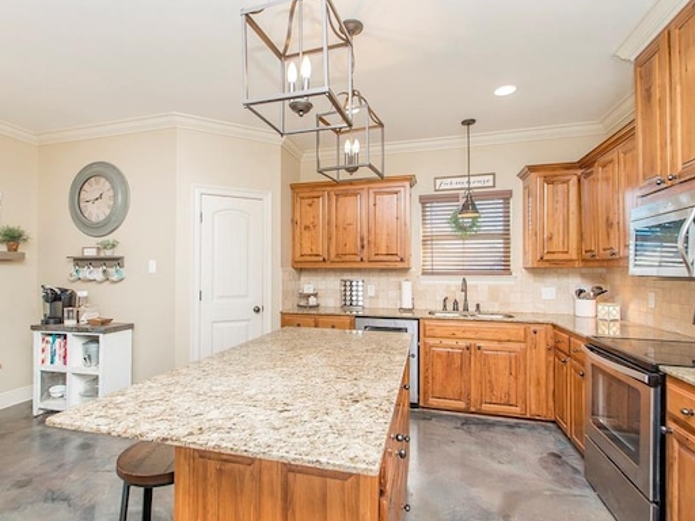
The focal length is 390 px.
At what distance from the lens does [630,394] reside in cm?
196

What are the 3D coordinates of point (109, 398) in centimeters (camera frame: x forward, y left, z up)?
(120, 76, -44)

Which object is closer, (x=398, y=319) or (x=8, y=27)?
(x=8, y=27)

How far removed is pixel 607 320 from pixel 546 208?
43.5 inches

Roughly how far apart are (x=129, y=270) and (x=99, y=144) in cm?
130

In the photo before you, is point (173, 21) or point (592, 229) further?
point (592, 229)

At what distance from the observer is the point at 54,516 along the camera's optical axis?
1.97 metres

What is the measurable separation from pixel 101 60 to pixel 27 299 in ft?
8.83

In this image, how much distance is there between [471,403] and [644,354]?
175 centimetres

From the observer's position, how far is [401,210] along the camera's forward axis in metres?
3.95

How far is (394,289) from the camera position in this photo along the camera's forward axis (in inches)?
168

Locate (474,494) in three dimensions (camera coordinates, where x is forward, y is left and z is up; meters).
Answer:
(2.30, -0.74, -1.37)

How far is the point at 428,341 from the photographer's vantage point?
11.7 feet

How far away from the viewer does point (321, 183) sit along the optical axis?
408cm

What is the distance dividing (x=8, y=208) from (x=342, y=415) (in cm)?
431

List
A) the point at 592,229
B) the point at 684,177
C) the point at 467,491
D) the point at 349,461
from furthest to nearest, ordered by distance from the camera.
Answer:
the point at 592,229 → the point at 467,491 → the point at 684,177 → the point at 349,461

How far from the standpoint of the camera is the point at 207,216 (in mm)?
3627

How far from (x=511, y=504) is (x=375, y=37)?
2.82m

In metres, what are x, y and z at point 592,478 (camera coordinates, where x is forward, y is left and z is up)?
(2.37, -1.44, -1.29)

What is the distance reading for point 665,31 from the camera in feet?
6.93

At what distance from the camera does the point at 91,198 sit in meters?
3.77

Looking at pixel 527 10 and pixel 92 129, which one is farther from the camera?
pixel 92 129

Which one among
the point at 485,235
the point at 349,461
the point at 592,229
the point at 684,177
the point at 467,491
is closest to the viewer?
the point at 349,461
